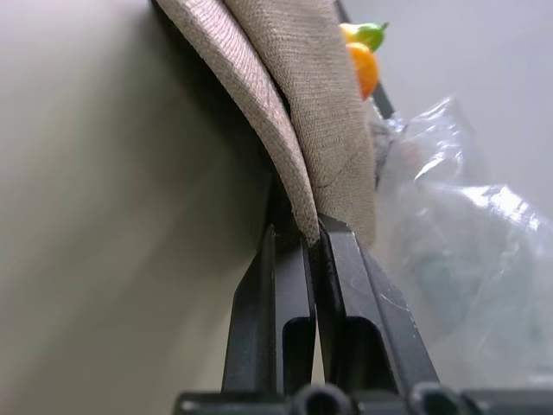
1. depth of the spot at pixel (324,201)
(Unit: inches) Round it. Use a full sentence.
The spot at pixel (324,201) sits 4 inches from the camera.
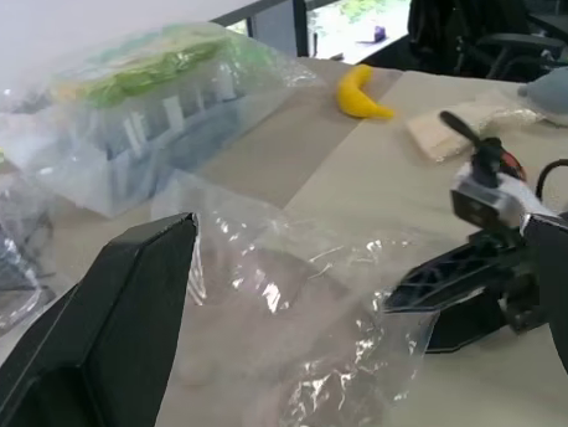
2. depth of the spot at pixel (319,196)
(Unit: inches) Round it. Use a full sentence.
The spot at pixel (319,196) sits 19 inches from the camera.
